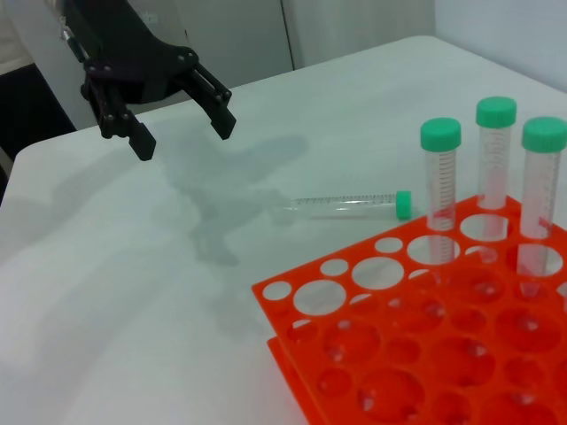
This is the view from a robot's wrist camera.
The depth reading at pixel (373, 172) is 20.6 inches.
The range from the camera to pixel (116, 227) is 20.7 inches.
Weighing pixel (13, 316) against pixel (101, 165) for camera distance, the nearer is pixel (13, 316).
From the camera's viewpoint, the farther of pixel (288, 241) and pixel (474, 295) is pixel (288, 241).
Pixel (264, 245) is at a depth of 18.1 inches.
